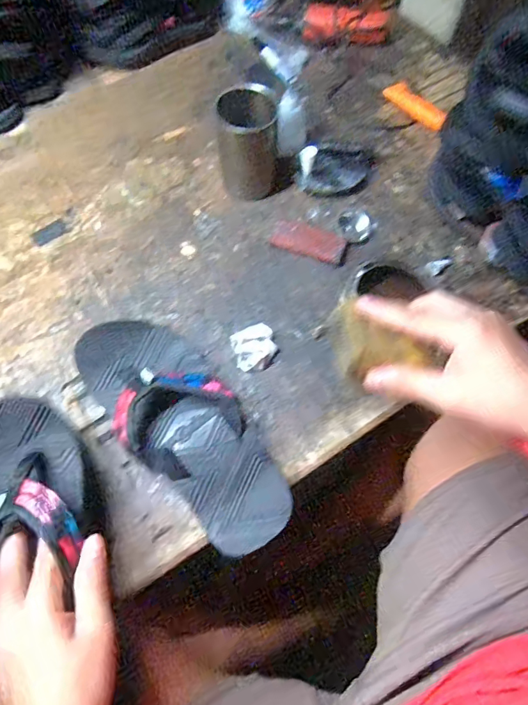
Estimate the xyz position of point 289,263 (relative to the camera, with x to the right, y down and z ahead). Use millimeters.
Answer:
(32, -109, 537)

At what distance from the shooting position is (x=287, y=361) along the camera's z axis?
495 mm

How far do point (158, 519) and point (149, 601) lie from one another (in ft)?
0.37

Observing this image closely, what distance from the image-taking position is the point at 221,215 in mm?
579

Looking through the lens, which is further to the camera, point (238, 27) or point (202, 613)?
point (238, 27)

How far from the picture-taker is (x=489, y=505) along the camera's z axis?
0.50 m

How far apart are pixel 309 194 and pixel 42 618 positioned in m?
0.53

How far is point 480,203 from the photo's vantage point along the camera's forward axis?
0.51m

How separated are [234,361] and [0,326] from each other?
0.924 feet

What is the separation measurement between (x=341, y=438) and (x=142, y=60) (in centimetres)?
66.7

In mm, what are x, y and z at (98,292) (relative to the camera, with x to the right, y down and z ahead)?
(-203, -74, 535)

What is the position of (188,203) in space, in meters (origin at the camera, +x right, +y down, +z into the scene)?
(-0.102, -0.201, 0.590)

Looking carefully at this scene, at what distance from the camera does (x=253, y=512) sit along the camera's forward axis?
0.41 meters

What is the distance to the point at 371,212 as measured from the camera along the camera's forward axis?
579 mm

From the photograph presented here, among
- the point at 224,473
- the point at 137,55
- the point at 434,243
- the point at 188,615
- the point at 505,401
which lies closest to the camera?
the point at 505,401

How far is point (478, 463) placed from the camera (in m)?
0.51

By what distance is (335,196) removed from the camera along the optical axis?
1.933 ft

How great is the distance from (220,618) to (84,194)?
564 mm

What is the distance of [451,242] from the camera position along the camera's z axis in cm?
56.4

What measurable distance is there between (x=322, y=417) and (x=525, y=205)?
30.9 centimetres

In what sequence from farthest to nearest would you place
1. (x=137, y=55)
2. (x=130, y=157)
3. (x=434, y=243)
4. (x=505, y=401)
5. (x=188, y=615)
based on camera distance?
(x=137, y=55) > (x=130, y=157) > (x=434, y=243) > (x=188, y=615) > (x=505, y=401)

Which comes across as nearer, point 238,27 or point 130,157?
point 130,157
